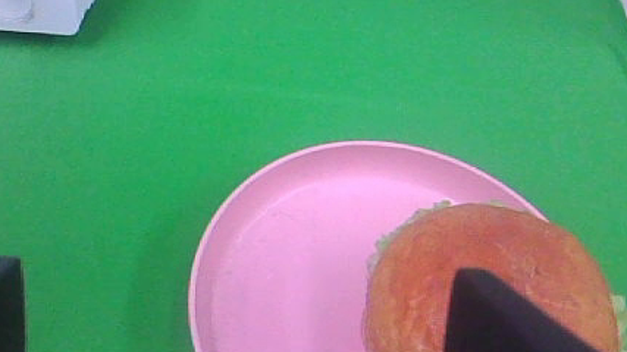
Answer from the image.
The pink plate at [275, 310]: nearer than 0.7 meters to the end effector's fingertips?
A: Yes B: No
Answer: A
